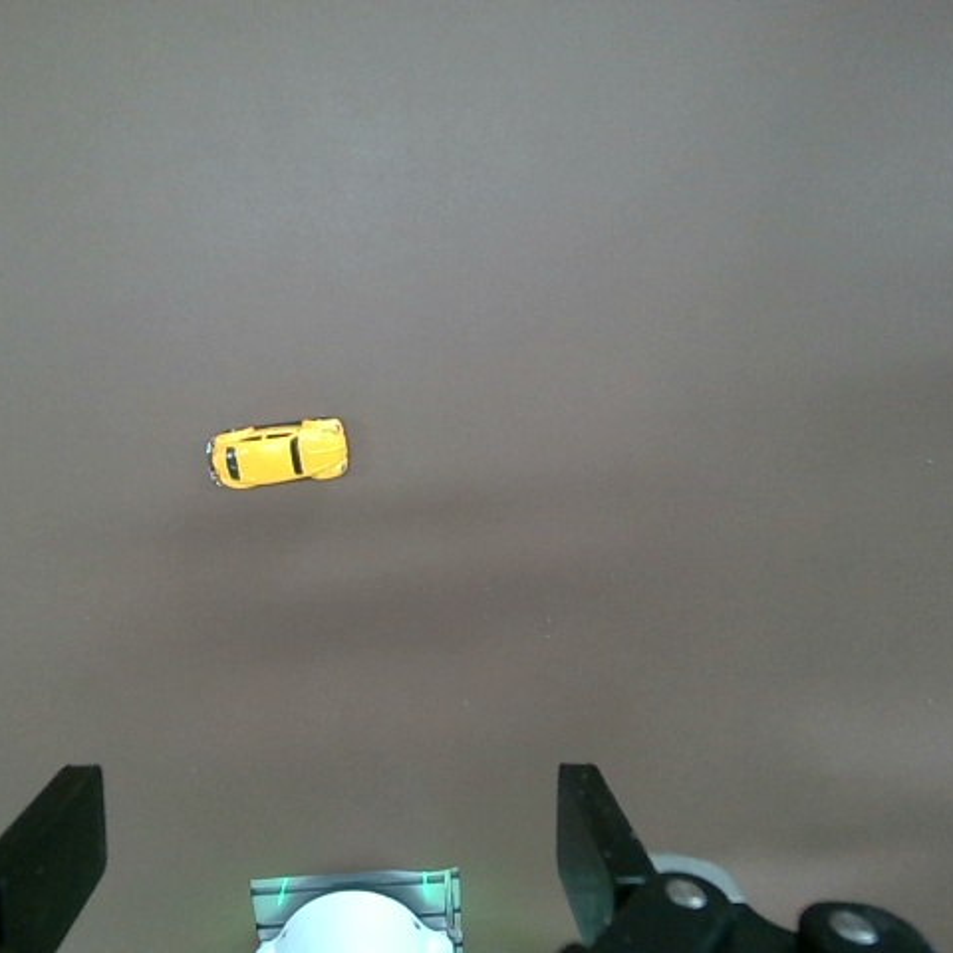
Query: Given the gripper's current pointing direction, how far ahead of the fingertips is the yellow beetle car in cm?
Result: 43.3 centimeters
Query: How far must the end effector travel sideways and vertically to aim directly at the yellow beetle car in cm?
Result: 7.8 centimeters to the left / 4.7 centimeters up
